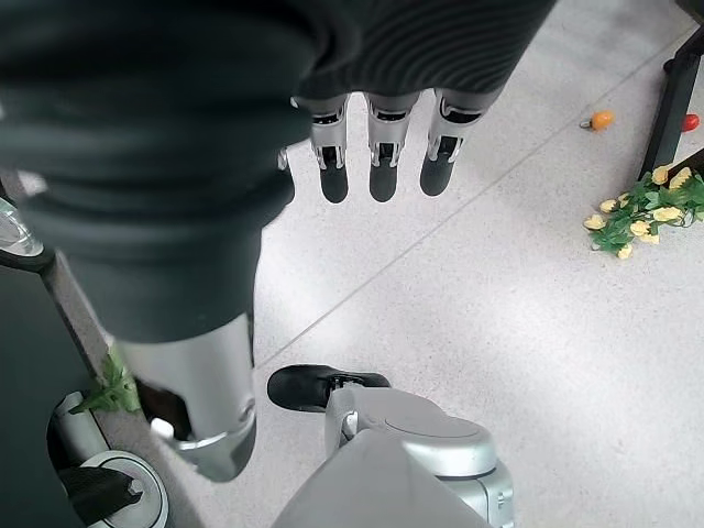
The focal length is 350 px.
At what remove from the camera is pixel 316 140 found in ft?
0.512

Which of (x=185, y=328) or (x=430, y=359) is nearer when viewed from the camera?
(x=185, y=328)

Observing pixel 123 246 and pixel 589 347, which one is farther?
pixel 589 347

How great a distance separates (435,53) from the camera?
79 mm

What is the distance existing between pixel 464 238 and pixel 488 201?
79mm

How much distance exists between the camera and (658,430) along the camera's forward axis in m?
0.509

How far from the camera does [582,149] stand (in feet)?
1.988

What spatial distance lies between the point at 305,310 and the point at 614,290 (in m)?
0.497

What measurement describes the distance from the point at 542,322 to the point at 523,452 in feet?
0.649

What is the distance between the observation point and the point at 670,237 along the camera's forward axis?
564 mm

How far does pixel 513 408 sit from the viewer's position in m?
0.527

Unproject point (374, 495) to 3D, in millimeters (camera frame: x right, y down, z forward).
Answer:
(15, 82, 132)

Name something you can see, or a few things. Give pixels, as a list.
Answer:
- small orange fruit (598, 120)

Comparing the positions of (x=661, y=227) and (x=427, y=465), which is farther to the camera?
(x=661, y=227)

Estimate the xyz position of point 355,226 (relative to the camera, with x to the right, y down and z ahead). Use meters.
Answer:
(0.036, -0.097, 0.603)

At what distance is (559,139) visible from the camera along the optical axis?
2.010 ft

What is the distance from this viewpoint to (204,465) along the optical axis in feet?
0.297

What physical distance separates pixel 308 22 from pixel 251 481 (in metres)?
0.592
